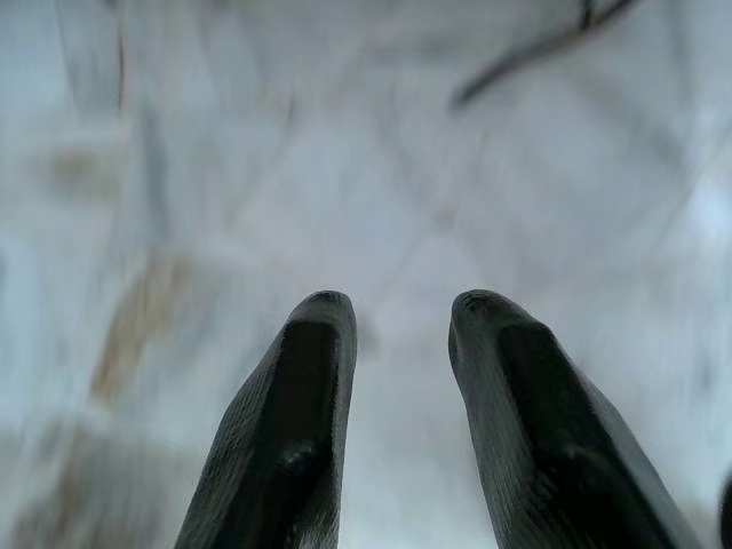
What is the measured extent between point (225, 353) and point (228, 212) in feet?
0.880

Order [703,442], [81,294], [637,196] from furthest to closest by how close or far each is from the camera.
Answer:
[81,294]
[637,196]
[703,442]

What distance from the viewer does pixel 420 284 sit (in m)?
0.792

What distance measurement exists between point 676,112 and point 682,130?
3.6 cm

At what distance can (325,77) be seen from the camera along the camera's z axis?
0.924m

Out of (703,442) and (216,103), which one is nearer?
(703,442)

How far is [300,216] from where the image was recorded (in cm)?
85.4

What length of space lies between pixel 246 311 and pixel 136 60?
0.673m

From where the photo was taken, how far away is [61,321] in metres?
0.886

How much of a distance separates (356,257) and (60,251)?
616mm

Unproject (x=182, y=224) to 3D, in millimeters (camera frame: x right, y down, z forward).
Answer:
(-363, -95, 893)

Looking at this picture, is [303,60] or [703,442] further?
[303,60]

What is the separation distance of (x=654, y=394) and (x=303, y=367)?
728mm

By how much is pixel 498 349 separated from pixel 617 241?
0.810 metres

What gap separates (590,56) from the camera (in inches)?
33.75

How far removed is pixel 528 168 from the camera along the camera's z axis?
0.823 m

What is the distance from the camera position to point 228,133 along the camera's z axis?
930 millimetres

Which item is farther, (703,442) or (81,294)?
(81,294)

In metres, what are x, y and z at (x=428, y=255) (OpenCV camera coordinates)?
(0.102, -0.031, 0.804)

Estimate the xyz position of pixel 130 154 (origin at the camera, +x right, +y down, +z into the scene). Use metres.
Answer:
(-0.502, -0.249, 0.964)

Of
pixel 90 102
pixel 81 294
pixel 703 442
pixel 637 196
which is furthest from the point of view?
pixel 90 102

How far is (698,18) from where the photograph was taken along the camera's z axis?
0.851 metres

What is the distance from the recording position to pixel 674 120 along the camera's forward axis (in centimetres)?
81.3
